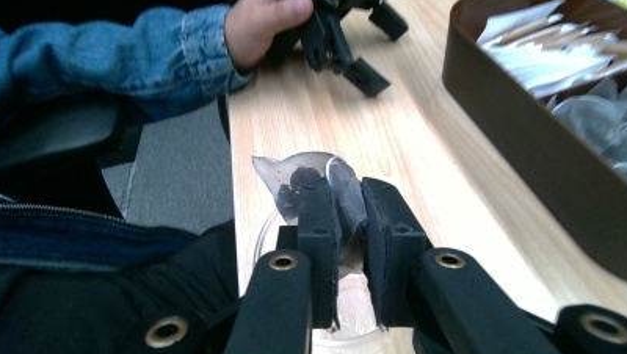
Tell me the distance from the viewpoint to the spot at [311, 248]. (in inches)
The spot at [311, 248] sits about 3.0 inches away.
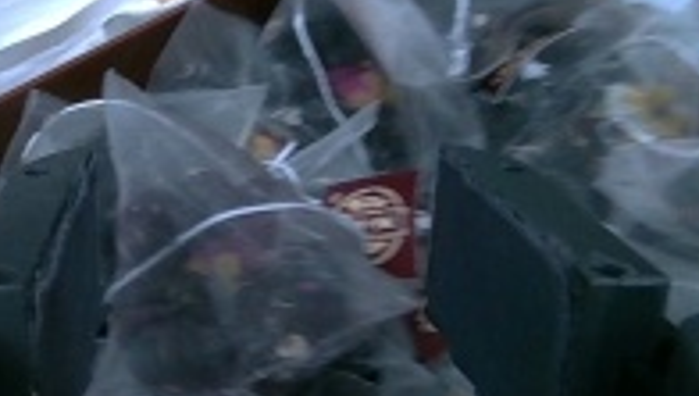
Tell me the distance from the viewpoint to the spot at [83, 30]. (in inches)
The spot at [83, 30] sits about 5.8 inches away.
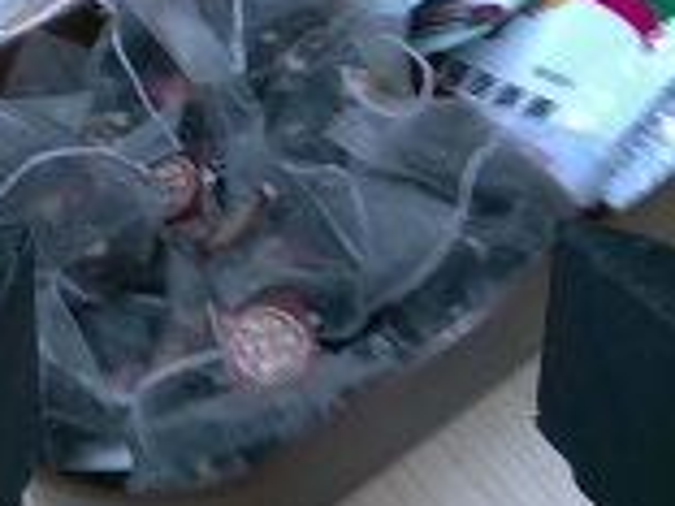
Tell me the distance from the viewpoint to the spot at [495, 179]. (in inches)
The spot at [495, 179] sits about 8.1 inches away.
